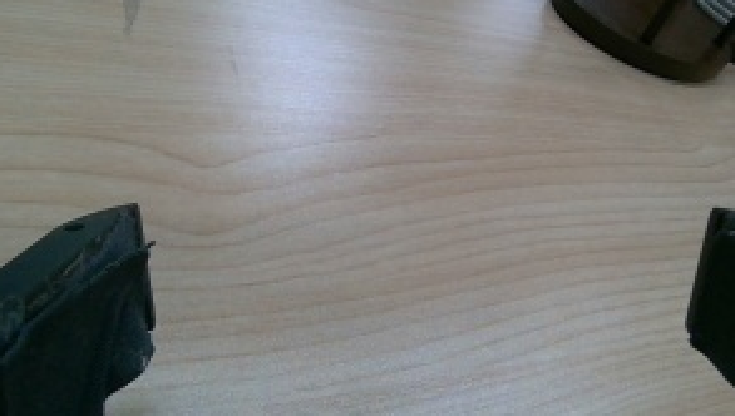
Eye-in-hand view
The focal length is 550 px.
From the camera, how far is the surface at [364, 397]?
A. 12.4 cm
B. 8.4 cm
A.
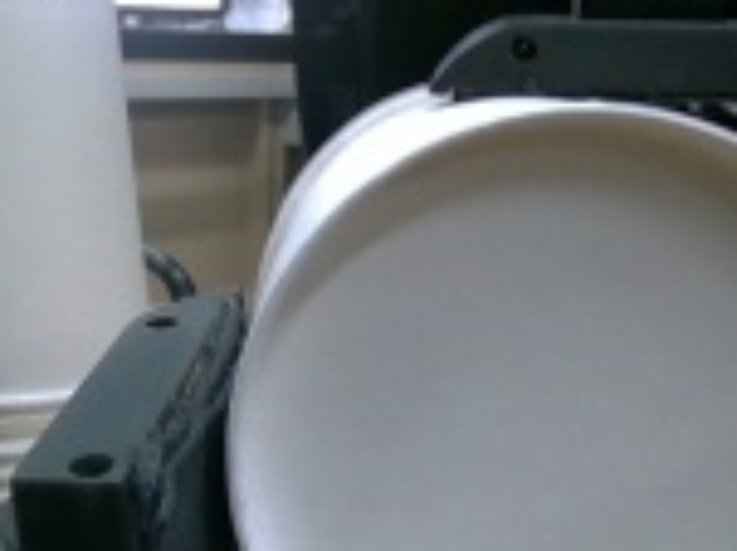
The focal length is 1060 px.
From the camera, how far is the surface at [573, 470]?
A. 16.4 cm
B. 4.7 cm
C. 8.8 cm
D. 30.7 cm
C.
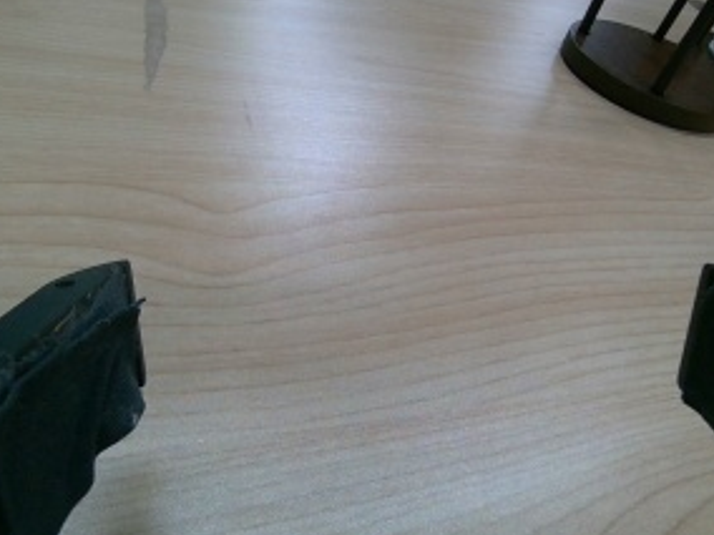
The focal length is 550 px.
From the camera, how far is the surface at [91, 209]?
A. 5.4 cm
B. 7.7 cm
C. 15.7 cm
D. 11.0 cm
C.
